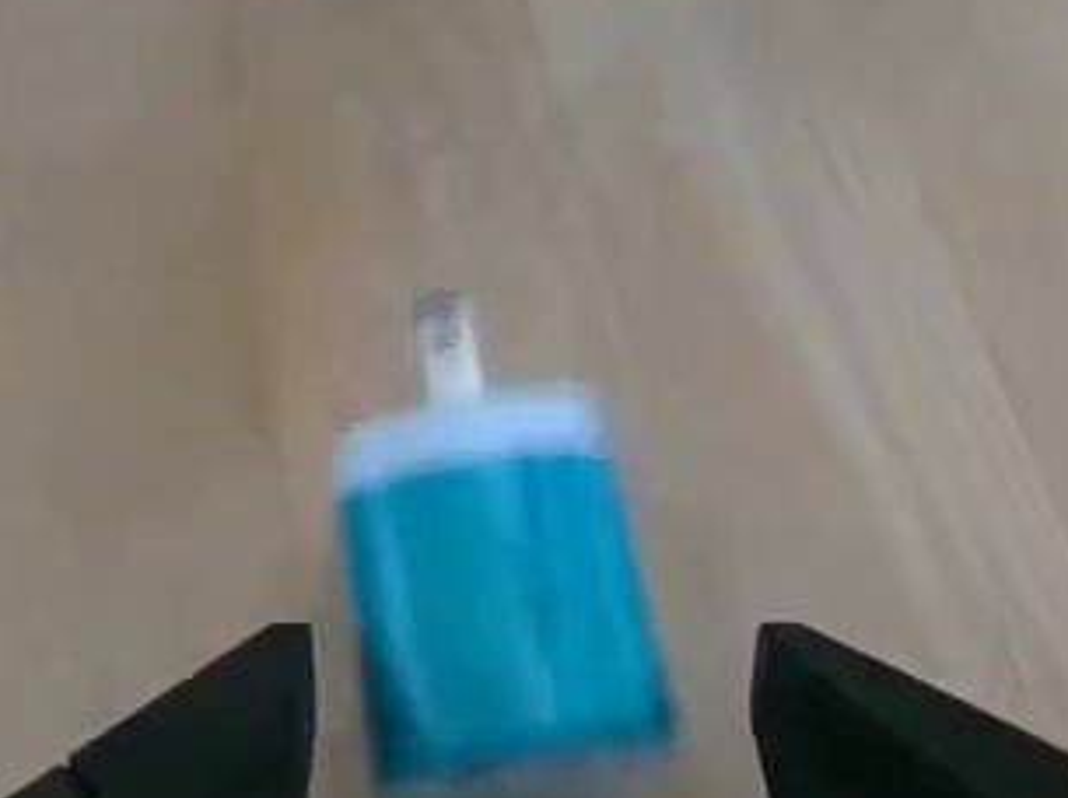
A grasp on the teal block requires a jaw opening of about 0.027 meters.
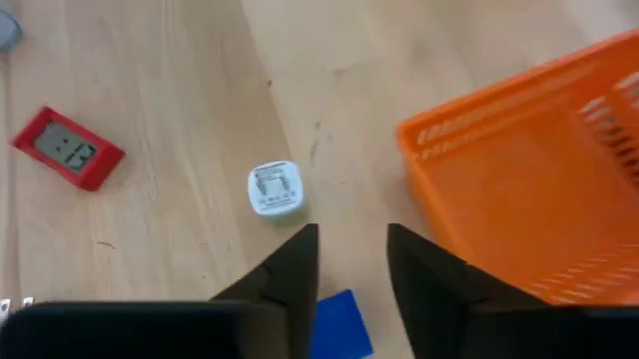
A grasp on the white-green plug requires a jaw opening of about 0.031 meters.
